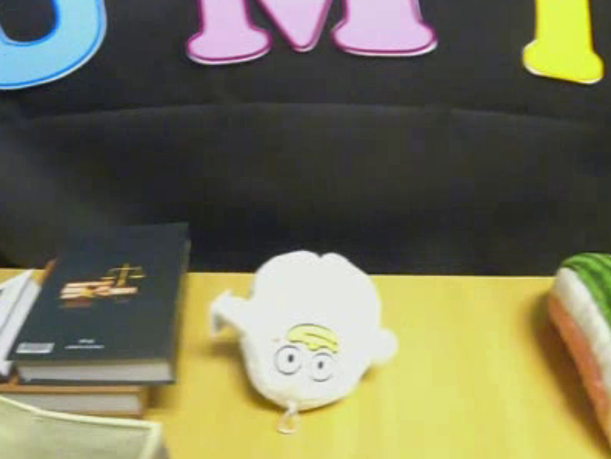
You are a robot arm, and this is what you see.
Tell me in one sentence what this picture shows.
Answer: It shows a round white toy with a face on a wooden tabletop, next to some books and in front of a black backdrop with colourful letters.
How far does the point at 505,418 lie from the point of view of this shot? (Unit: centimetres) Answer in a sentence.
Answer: It's 47.6 cm away.
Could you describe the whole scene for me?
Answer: A white plush toy with a cartoon face lies upside down on a light wooden surface, with a stack of books to its left and part of a green, white and reddish object at the right edge. Behind them is a black backdrop with the lower parts of big blue, pink and yellow letters on it.
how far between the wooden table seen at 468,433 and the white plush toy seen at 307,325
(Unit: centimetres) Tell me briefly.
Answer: Around 21.5 cm, point to point.
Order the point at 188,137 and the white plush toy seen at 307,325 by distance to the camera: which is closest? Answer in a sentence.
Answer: The white plush toy seen at 307,325 is nearer the lens.
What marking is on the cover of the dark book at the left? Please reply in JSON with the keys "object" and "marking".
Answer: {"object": "dark book", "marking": "gold-coloured design that includes a pair of balance scales"}
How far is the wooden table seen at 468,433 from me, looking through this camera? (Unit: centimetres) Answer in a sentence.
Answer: I'd say 46.2 cm.
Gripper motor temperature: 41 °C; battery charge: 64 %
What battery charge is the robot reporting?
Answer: The battery charge is 64 %.
